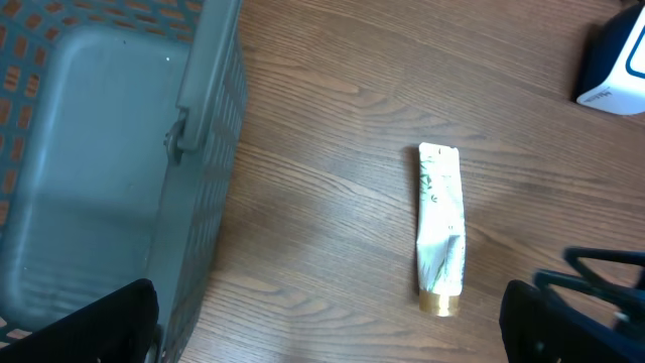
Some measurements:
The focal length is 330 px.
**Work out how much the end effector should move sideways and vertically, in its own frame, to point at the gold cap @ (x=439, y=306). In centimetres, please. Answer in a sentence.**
Aligning the claw with the gold cap @ (x=439, y=306) in the gripper's own frame takes 14.0 cm to the right and 23.3 cm down.

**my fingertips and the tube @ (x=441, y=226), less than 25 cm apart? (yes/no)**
no

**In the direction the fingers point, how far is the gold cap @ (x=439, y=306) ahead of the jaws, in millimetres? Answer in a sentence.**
In the gripper's forward direction, the gap from the tips to the gold cap @ (x=439, y=306) measures 216 mm.

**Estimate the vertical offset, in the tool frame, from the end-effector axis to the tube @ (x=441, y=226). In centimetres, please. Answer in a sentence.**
The gripper's vertical error to the tube @ (x=441, y=226), expressed in its own frame, is 15.3 cm down.

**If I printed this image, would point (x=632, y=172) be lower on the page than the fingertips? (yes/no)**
No.

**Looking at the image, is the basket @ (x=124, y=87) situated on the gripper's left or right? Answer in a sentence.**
The basket @ (x=124, y=87) lies to the gripper's left.

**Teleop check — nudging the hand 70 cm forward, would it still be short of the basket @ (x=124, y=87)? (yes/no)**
no

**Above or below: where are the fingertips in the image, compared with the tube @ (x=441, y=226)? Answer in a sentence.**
The fingertips appear below the tube @ (x=441, y=226) in the image.

